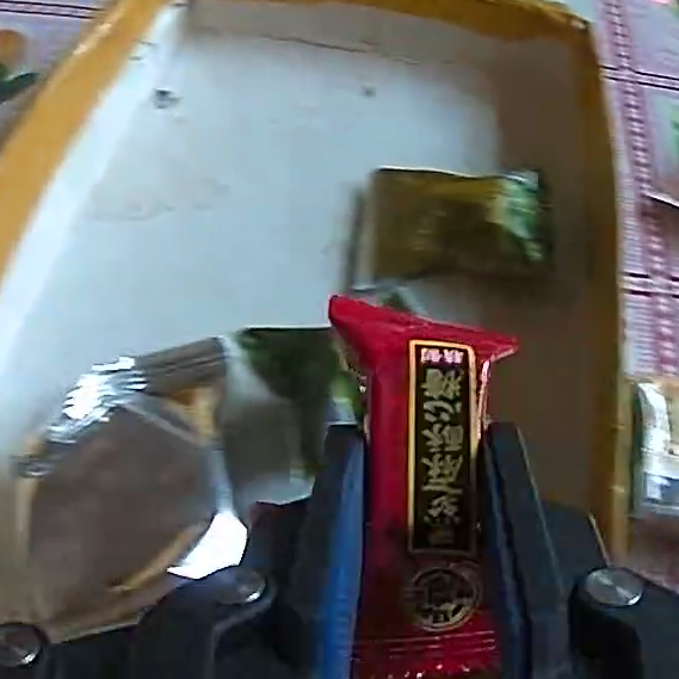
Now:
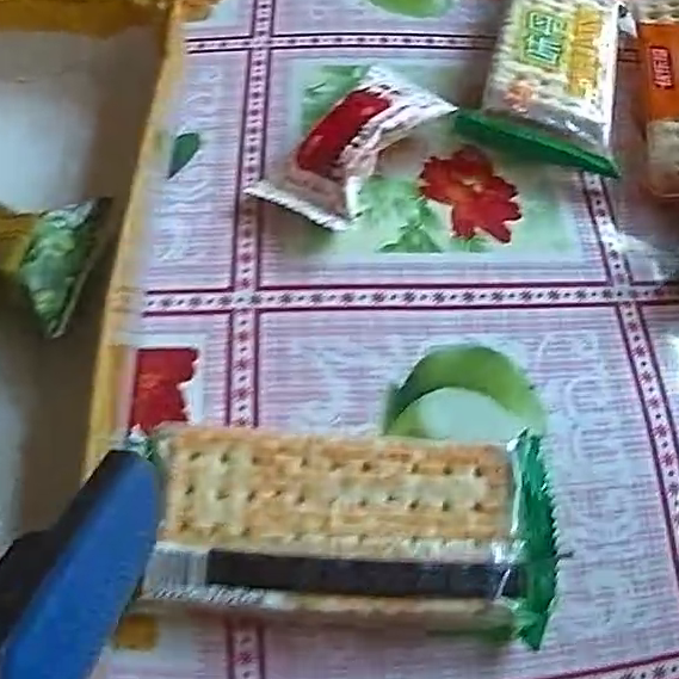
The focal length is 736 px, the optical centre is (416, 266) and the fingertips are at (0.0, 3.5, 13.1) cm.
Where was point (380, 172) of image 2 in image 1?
out of view
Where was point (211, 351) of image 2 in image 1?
[639, 324]
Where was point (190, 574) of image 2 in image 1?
[674, 493]
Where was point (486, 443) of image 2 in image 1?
out of view
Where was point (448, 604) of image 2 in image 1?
out of view
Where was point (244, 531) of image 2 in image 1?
out of view
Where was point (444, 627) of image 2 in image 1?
out of view
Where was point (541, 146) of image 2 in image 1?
out of view
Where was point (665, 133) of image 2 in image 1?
out of view
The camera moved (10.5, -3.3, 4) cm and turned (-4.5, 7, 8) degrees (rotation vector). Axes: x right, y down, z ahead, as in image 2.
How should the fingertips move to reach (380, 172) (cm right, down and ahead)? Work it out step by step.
In image 1: out of view, so can't triangulate
Depth by eye ≈ 25.1 cm
Right of the camera = (x - centre x) · depth / focal length = (380 - 416) · 25.1 / 736 = -1.2 cm
Down from the camera = (y - centre y) · depth / focal length = (172 - 266) · 25.1 / 736 = -3.2 cm
From the fingertips = (right, down, depth) - fingertips = (-1.2, -3.2, 25.1) - (0.0, 3.5, 13.1) = (-1.2, -6.7, 12.0) cm
Would the fingertips close on that exact spot? no
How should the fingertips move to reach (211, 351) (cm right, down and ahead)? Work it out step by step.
In image 1: (639, 324)
Lens distortion: small
Without the rotation = (639, 324) rotated by (4.5, -7, -8) degrees = (546, 241)
Disparity in x = 546 - 211 = 335 px
Pixels from centre = 546 - 416 = 130 px
Depth = (focal length · move right - pixels from centre · move ahead) / disparity = (736 · 10.5 - 130 · 4) / 335 = (7728 - 520) / 335 = 7208 / 335 = 21.5 cm
Right of the camera ≈ -6.2 cm
Down from the camera ≈ 2.6 cm
From the fingertips = (right, down, depth) - fingertips = (-6.2, 2.6, 21.5) - (0.0, 3.5, 13.1) = (-6.2, -0.9, 8.4) cm
Would the fingertips close on that exact spot? no
